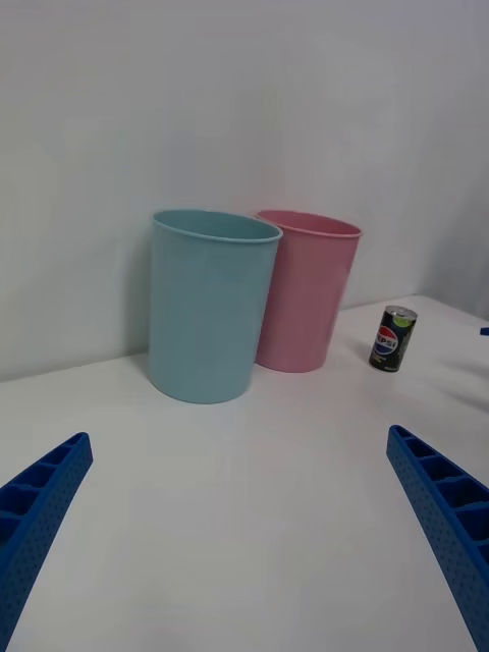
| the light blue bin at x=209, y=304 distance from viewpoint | 45.4 centimeters |
